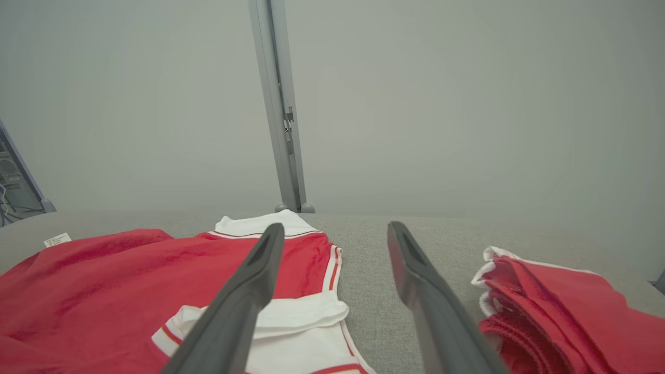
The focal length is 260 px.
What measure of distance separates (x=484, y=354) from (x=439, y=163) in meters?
0.608

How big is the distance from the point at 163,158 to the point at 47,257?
0.546 m

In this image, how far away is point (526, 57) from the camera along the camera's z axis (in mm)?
481

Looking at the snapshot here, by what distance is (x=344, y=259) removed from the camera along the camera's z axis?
301 mm

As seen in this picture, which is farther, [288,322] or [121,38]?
[121,38]

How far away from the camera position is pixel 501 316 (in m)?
0.179

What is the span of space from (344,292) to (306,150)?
0.478 meters

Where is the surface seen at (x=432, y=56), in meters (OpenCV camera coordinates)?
(0.205, -0.310, 0.515)

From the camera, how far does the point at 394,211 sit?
69.0cm

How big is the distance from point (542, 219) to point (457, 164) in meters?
0.254

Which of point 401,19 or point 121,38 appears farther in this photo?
point 121,38

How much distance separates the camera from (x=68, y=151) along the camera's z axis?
79.8 centimetres

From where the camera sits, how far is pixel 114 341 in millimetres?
203

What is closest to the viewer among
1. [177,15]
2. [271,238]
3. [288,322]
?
[271,238]

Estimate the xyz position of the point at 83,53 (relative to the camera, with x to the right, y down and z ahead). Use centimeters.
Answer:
(-65.1, -40.8, 63.8)

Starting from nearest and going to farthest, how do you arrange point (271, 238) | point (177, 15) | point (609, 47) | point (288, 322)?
point (271, 238)
point (288, 322)
point (609, 47)
point (177, 15)

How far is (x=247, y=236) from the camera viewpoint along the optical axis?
0.340m

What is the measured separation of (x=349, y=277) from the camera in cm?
27.3

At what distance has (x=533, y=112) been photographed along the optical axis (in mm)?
520

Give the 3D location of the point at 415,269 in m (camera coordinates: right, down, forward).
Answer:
(0.027, 0.020, 0.083)

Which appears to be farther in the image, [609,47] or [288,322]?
[609,47]

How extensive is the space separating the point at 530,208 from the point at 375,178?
14.96 inches

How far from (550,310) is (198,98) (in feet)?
2.501
